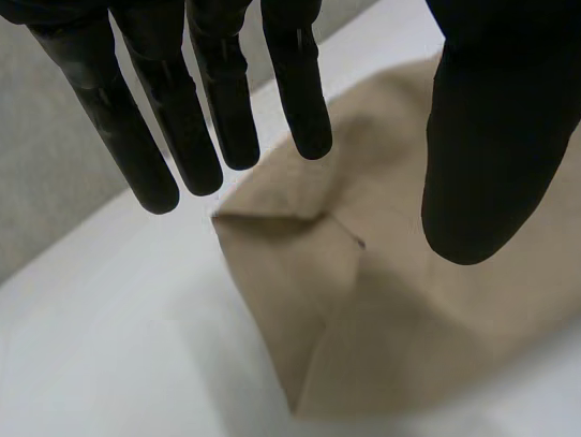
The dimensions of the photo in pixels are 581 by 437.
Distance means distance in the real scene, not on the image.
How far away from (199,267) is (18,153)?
34.4 cm

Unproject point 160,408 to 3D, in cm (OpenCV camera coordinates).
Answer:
(-7.8, 11.4, 24.7)

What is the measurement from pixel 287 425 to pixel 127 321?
0.644 feet

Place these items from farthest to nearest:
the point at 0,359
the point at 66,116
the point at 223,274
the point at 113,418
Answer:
1. the point at 66,116
2. the point at 0,359
3. the point at 223,274
4. the point at 113,418

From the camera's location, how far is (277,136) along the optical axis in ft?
1.59

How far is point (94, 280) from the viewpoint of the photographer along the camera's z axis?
427 millimetres

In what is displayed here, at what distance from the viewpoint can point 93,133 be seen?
22.00 inches

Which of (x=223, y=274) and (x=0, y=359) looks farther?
(x=0, y=359)

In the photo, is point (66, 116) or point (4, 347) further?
point (66, 116)

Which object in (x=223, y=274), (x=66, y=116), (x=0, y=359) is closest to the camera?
(x=223, y=274)

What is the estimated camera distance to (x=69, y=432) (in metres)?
0.27

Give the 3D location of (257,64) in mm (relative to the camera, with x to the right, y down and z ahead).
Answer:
(-49, -228, 635)

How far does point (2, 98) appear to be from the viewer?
0.50 m

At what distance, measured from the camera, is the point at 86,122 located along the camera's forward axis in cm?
55.0

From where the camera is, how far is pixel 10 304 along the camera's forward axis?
1.621 ft

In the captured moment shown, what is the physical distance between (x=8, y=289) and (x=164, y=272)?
12.07 inches

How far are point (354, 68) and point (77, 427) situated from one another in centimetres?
46.1

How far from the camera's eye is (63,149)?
1.798 ft

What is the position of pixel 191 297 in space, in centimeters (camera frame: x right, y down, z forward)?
(-7.6, 6.1, 32.0)

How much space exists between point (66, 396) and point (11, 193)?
0.34 m

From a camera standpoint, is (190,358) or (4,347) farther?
(4,347)

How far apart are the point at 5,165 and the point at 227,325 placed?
0.42 metres

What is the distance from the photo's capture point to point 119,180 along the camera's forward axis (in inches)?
23.28
